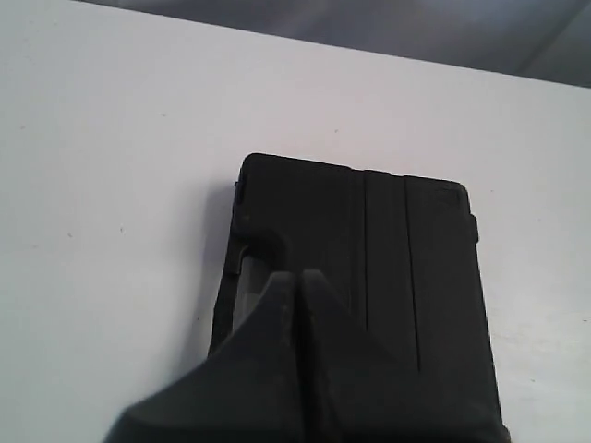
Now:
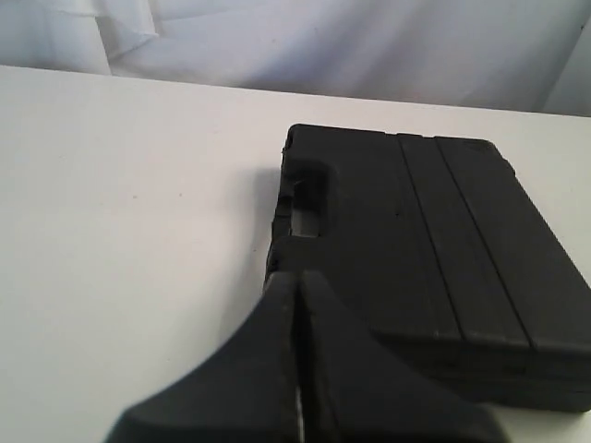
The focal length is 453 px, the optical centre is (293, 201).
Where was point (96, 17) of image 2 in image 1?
out of view
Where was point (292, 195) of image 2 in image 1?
[239, 266]
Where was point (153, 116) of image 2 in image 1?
[88, 86]
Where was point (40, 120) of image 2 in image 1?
out of view
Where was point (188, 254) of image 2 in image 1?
[130, 324]
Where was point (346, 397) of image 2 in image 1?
on the gripper
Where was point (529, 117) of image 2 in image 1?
[523, 87]
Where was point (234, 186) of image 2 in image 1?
[181, 215]
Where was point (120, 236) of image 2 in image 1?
[57, 299]
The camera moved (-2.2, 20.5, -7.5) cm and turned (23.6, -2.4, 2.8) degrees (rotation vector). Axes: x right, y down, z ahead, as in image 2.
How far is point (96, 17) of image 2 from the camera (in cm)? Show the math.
In image 1: out of view, so can't triangulate
Estimated depth ~ 75.4 cm
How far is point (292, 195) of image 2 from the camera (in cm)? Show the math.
In image 1: (239, 266)
Lens distortion: small
Corrected for the turn = (239, 266) rotated by (-23.6, 2.4, -2.8) degrees = (260, 483)
Disparity in y = 483 - 195 = 288 px
Pixels from centre = 483 - 201 = 282 px
Depth = (focal length * move down - pixels from centre * move ahead) / disparity = (453 * 20.5 - 282 * (-7.5)) / 288 = (9286.5 - (-2115)) / 288 = 11401.5 / 288 = 39.6 cm
